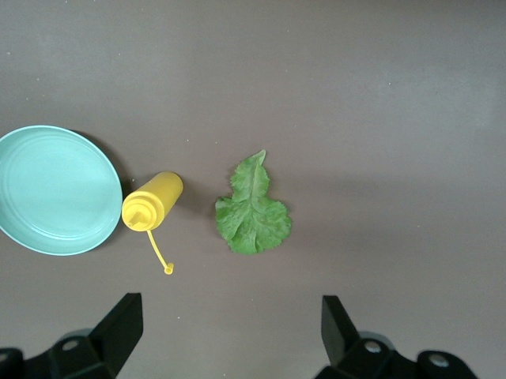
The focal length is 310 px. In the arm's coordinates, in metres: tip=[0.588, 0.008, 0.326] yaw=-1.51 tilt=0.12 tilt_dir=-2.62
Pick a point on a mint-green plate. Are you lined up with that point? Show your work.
Mint-green plate: pixel (60, 189)
Going straight down, the gripper lands at: (234, 183)
Error right in the picture ≈ -0.265 m
Error up in the picture ≈ -0.004 m
Picture right, in the arm's axes = (cos(yaw), sin(yaw)) = (cos(-1.51), sin(-1.51)) = (0.061, -0.998)
Picture up, in the arm's axes = (-sin(yaw), cos(yaw)) = (0.998, 0.061)
Move = error right × picture right + error up × picture up = -0.265 × (0.061, -0.998) + (-0.004) × (0.998, 0.061) = (-0.020, 0.264) m
New position = tip + move = (0.588, 0.008) + (-0.020, 0.264) = (0.568, 0.272) m
Distance to move = √((-0.020)² + 0.264²) = 0.265 m
Lined up (within 0.02 m)? 0.265 ≥ 0.02, so no
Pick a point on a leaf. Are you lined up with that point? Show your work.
Leaf: pixel (254, 223)
Going straight down, the gripper lands at: (234, 183)
Error right in the picture ≈ 0.030 m
Error up in the picture ≈ -0.067 m
Picture right, in the arm's axes = (cos(yaw), sin(yaw)) = (cos(-1.51), sin(-1.51)) = (0.061, -0.998)
Picture up, in the arm's axes = (-sin(yaw), cos(yaw)) = (0.998, 0.061)
Move = error right × picture right + error up × picture up = 0.030 × (0.061, -0.998) + (-0.067) × (0.998, 0.061) = (-0.065, -0.034) m
New position = tip + move = (0.588, 0.008) + (-0.065, -0.034) = (0.523, -0.026) m
Distance to move = √((-0.065)² + (-0.034)²) = 0.073 m
Lined up (within 0.02 m)? 0.073 ≥ 0.02, so no
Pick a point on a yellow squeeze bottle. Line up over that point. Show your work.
Yellow squeeze bottle: pixel (148, 204)
Going straight down, the gripper lands at: (234, 183)
Error right in the picture ≈ -0.094 m
Error up in the picture ≈ 0.006 m (measured parallel to the ground, though from here the point appears below the landing spot)
Picture right, in the arm's axes = (cos(yaw), sin(yaw)) = (cos(-1.51), sin(-1.51)) = (0.061, -0.998)
Picture up, in the arm's axes = (-sin(yaw), cos(yaw)) = (0.998, 0.061)
Move = error right × picture right + error up × picture up = -0.094 × (0.061, -0.998) + 0.006 × (0.998, 0.061) = (0.000, 0.094) m
New position = tip + move = (0.588, 0.008) + (0.000, 0.094) = (0.588, 0.102) m
Distance to move = √(0.000² + 0.094²) = 0.094 m
Lined up already (within 0.02 m)? 0.094 ≥ 0.02, so no
